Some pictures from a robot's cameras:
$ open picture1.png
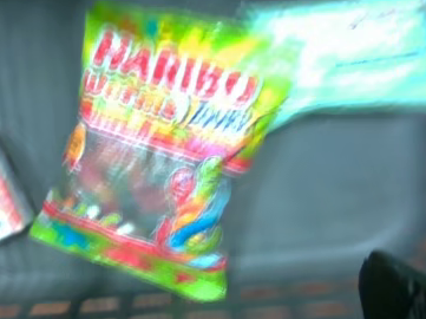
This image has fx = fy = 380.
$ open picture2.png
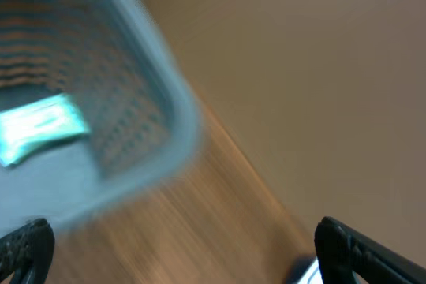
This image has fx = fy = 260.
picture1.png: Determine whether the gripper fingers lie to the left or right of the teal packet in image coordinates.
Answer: Left.
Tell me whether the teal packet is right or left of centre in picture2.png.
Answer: Left.
